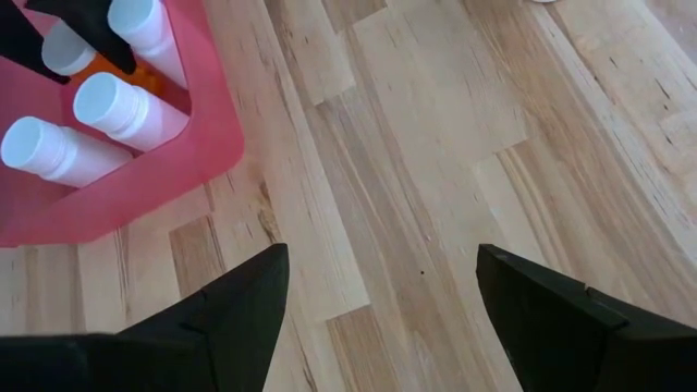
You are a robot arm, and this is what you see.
Before approaching the white bottle seen at <47, 150>, how far must I move horizontally and vertically to be lined up?
1) right 21.2 cm, up 0.4 cm
2) left 21.2 cm, up 0.4 cm
2) left 21.2 cm, up 0.4 cm
How far is it, along the gripper's heading, from the fingertips to the white cap seen at <107, 99>?
1) 105.0 cm
2) 13.0 cm
3) 26.1 cm
4) 52.4 cm
2) 13.0 cm
Measure the sideways offset of the white cap seen at <107, 99> from the jaws.
1) right 16.6 cm
2) left 16.6 cm
2) left 16.6 cm
Moving forward 30 cm along where it's aimed, does the hand stay short of the white bottle seen at <47, 150>?
1) Yes
2) No
2) No
